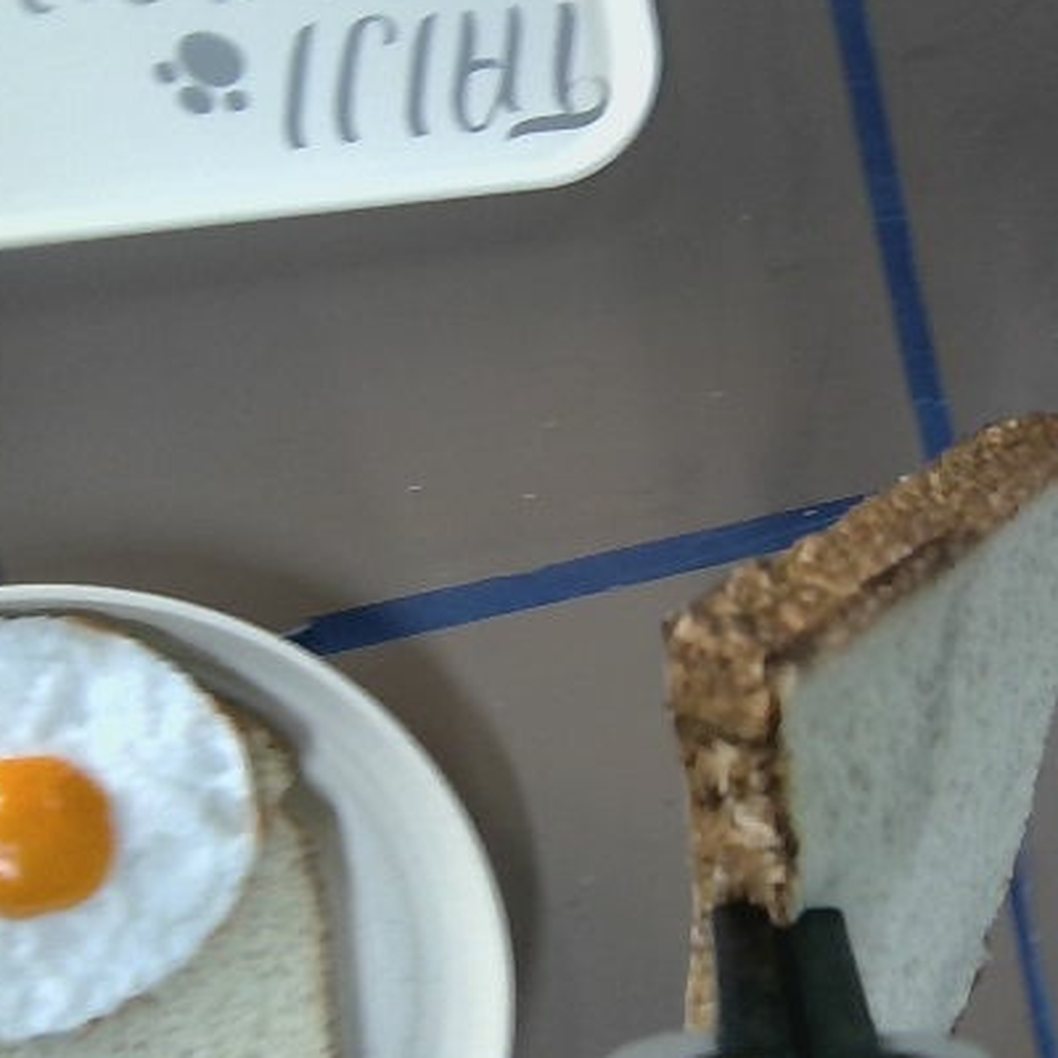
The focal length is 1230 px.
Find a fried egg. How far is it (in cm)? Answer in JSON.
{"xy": [48, 808], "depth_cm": 25.9}
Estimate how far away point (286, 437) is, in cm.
30.0
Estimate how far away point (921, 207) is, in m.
0.336
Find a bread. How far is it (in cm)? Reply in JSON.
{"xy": [866, 681], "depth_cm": 15.7}
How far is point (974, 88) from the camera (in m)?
0.339
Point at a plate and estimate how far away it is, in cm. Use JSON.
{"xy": [419, 913], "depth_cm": 30.0}
